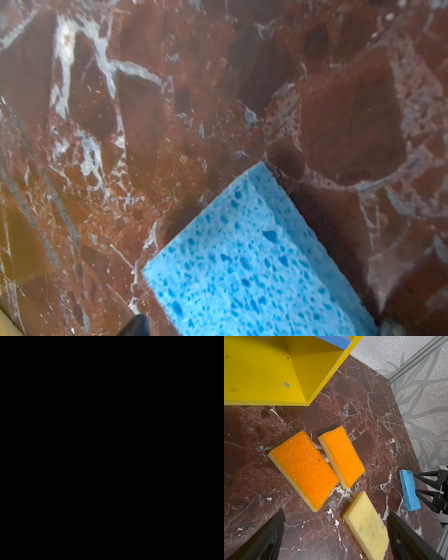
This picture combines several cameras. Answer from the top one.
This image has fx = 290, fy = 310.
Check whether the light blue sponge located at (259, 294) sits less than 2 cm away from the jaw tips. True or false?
true
